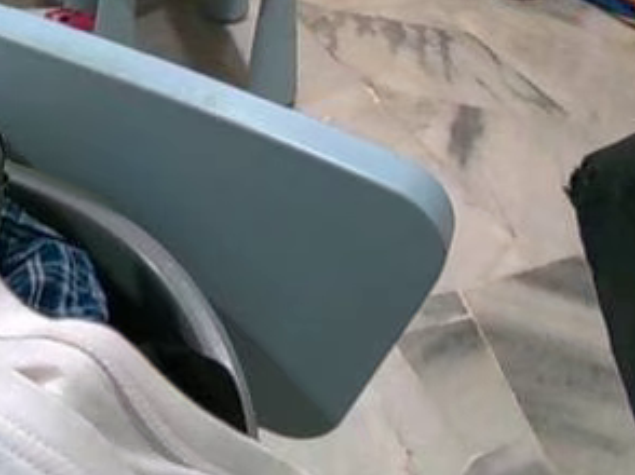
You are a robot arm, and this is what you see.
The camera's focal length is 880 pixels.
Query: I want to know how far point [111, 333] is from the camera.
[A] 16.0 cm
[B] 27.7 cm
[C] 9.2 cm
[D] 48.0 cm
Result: [B] 27.7 cm
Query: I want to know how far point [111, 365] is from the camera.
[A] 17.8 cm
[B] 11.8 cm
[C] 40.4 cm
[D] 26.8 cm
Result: [D] 26.8 cm
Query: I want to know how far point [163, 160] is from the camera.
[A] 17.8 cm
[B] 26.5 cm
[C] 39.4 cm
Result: [C] 39.4 cm
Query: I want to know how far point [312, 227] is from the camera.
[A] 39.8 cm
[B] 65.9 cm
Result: [A] 39.8 cm
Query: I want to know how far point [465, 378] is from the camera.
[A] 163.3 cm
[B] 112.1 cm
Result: [B] 112.1 cm
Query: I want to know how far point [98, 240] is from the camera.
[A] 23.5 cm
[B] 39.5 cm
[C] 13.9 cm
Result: [B] 39.5 cm
